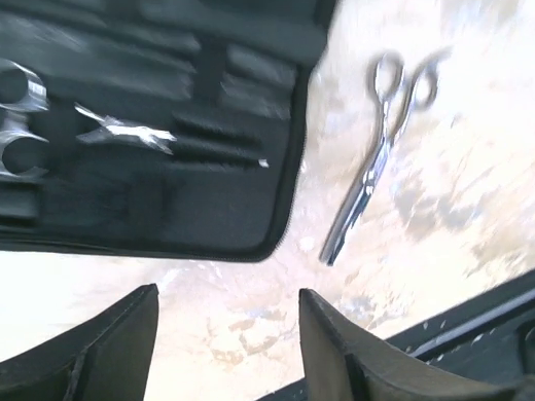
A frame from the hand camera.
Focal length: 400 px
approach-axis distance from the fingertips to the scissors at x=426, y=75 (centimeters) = 18.0
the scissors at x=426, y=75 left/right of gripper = right
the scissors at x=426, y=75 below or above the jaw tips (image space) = above
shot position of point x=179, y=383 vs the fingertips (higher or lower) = lower
